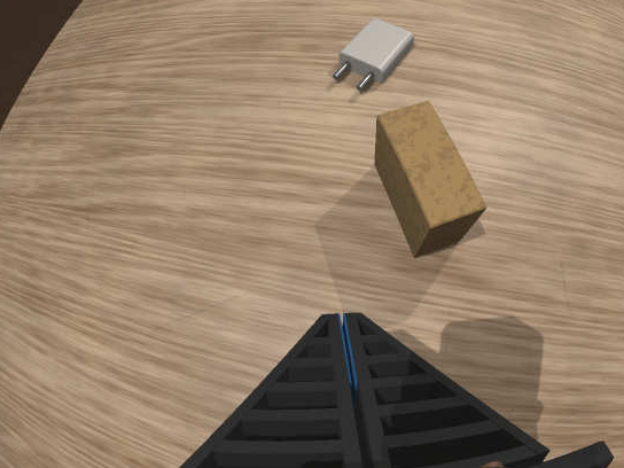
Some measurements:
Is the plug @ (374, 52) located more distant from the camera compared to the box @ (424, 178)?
Yes

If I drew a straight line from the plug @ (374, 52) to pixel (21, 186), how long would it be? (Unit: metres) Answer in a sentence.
It comes to 0.312 m.

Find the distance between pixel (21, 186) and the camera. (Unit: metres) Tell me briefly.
Around 0.256 m.

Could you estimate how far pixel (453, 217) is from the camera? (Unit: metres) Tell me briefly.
Somewhere near 0.149 m.

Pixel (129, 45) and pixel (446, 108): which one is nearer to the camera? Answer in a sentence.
That's pixel (446, 108).

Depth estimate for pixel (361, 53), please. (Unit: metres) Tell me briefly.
Somewhere near 0.229 m.

